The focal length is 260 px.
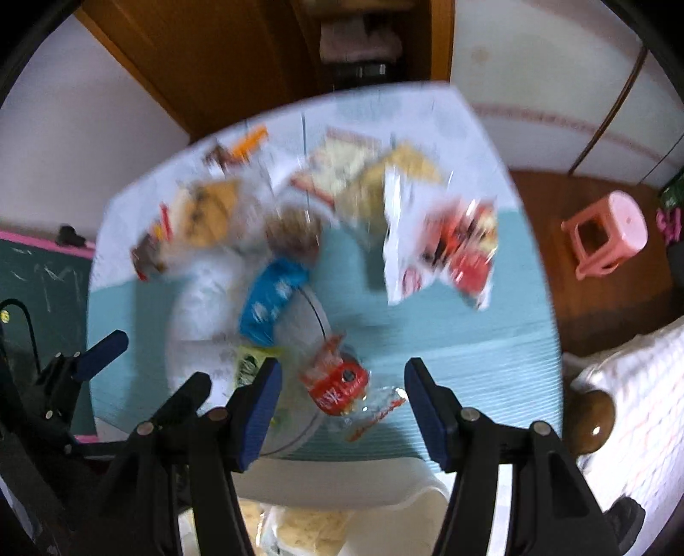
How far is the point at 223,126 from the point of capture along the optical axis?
122.2 cm

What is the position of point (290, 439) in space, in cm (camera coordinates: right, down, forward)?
(-4.6, 12.9, 20.5)

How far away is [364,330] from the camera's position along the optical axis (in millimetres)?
212

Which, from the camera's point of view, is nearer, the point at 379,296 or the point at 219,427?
the point at 219,427

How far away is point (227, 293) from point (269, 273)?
62 mm

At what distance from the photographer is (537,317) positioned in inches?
7.25

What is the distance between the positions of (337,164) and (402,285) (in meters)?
0.14

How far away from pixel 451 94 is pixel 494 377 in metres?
0.34

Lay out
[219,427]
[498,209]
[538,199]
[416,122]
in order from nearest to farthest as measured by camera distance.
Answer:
1. [219,427]
2. [498,209]
3. [416,122]
4. [538,199]

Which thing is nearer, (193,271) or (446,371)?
(446,371)

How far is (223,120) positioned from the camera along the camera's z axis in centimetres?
117.1

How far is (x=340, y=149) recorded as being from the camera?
23.6cm

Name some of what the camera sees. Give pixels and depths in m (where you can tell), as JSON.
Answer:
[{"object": "wooden cabinet", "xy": [240, 64]}, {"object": "red packet", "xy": [338, 385], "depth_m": 0.177}, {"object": "pink stool", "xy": [607, 235]}]

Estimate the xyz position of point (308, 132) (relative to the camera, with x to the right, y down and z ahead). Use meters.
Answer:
(-0.041, -0.194, 0.269)

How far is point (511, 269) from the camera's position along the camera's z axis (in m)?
0.20

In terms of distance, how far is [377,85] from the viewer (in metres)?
0.72

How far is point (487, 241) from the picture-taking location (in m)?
0.16

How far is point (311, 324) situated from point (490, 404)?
0.17m
